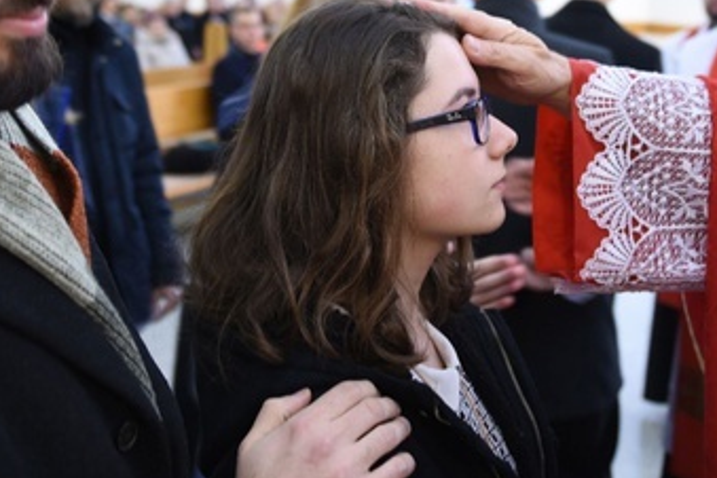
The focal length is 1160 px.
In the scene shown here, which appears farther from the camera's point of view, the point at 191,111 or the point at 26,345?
the point at 191,111

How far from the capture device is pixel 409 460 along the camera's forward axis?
4.63 ft

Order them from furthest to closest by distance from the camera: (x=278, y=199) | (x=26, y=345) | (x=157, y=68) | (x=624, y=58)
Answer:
(x=157, y=68)
(x=624, y=58)
(x=278, y=199)
(x=26, y=345)

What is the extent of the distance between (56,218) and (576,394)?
1.98m

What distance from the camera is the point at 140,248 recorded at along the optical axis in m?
3.84

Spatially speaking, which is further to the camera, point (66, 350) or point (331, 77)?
point (331, 77)

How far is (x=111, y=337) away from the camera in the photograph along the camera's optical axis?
1.25 metres

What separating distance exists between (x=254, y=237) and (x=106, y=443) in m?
0.55

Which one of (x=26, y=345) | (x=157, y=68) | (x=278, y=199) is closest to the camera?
(x=26, y=345)

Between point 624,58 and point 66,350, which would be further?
point 624,58

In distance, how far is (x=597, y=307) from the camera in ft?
9.99

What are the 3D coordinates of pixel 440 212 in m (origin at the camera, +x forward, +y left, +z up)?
(1.70, -0.12, 0.04)

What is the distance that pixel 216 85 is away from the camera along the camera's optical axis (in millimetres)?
7502

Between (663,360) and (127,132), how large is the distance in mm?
2375

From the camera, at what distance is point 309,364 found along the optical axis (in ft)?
5.09

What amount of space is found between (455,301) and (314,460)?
585mm

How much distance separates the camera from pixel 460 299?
190cm

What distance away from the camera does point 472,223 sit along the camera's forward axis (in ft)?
5.64

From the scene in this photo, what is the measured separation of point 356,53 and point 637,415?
3.69 meters

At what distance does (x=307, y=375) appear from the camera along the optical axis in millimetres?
1528

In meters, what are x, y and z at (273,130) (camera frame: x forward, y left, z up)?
(1.72, 0.13, 0.16)

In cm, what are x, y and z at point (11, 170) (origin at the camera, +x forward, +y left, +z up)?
(120, 36, 7)

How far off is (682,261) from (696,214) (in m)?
0.08
